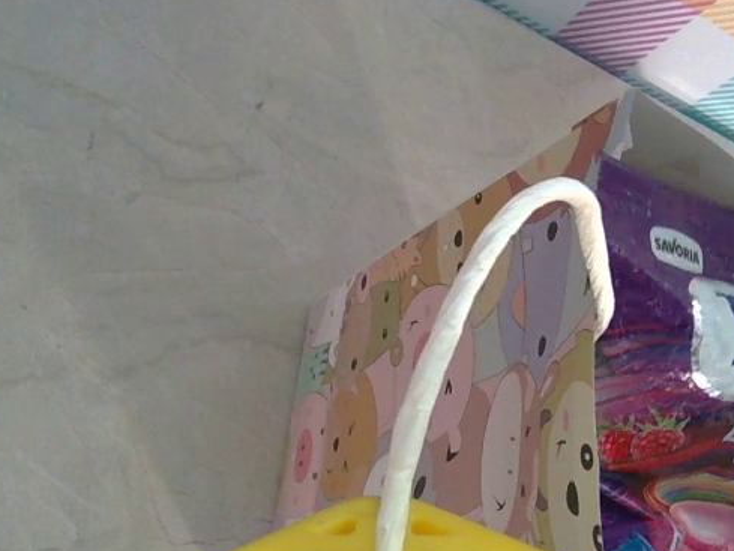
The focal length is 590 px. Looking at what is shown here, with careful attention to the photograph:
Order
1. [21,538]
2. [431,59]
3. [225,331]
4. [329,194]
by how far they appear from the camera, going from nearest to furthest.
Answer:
[21,538], [225,331], [329,194], [431,59]

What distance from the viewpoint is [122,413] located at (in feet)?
1.083

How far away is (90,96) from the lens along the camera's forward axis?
0.375m

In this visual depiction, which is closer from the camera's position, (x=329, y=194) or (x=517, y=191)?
(x=517, y=191)

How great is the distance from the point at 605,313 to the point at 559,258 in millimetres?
23

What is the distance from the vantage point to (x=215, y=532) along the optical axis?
0.331m

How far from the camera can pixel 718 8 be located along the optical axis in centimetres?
52.4

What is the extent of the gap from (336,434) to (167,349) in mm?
128

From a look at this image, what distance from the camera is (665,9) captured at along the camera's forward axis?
0.535 m

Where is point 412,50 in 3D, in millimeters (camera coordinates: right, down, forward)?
(37, -183, 490)

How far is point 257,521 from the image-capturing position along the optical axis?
1.120ft

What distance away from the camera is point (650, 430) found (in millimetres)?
143

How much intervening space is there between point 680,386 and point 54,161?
0.352 metres

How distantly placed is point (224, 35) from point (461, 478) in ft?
1.205

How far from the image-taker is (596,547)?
119mm

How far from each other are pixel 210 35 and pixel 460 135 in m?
0.203

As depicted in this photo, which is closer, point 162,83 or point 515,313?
point 515,313

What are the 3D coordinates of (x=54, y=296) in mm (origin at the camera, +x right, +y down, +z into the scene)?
(-176, 12, 334)

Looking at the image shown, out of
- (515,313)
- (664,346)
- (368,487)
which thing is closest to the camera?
(664,346)

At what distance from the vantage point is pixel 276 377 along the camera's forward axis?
0.371 meters

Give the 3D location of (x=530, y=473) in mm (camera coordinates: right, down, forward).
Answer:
(40, 48, 139)

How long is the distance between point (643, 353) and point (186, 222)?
303mm

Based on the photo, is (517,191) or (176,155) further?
(176,155)
